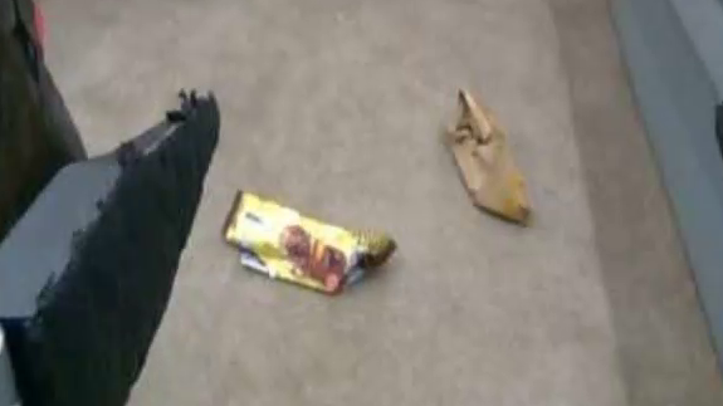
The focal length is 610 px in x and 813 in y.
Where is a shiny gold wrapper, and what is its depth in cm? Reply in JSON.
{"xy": [283, 245], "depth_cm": 71.7}
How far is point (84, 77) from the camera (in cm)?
94.0
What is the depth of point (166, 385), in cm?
58.6
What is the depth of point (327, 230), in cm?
73.6
